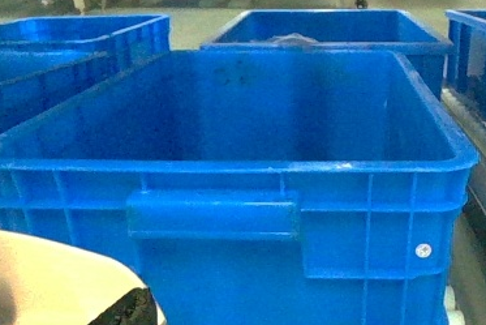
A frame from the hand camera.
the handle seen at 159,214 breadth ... 0.03m
